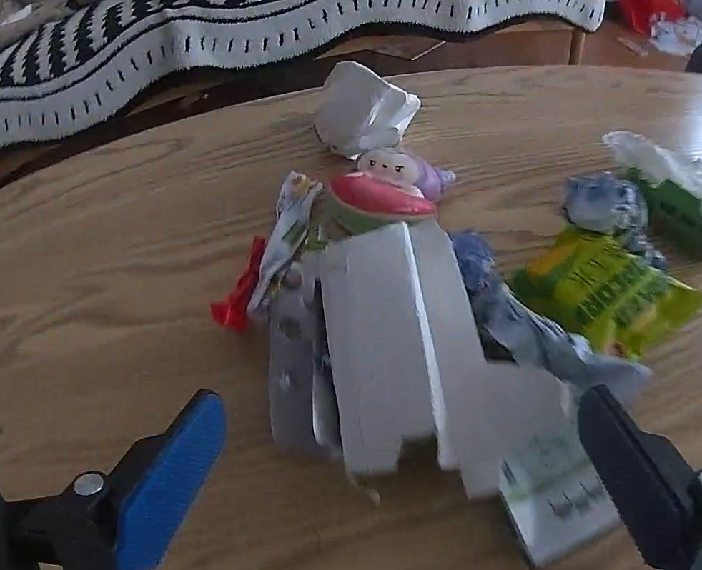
By my estimate, the spot at pixel x=73, y=415 is 8 in from the camera.
Comparing the green wrapper at x=678, y=213 with the oval wooden table at x=38, y=306, the object at greater depth is the oval wooden table.
The range from the camera to the small white-green packet at x=560, y=491 is 6 in.
In the depth comparison of the flattened white carton at x=396, y=348 and the spot at pixel x=103, y=323, the closer one is the flattened white carton at x=396, y=348.
Looking through the camera, the yellow-green snack bag at x=603, y=291 is about 7 in away.
The camera's distance to the spot at pixel x=229, y=516 comes out to 7 in.
From the green wrapper at x=678, y=213 to the yellow-green snack bag at x=603, y=291 it is 5 in.
The depth of the spot at pixel x=344, y=362 is 7 in.
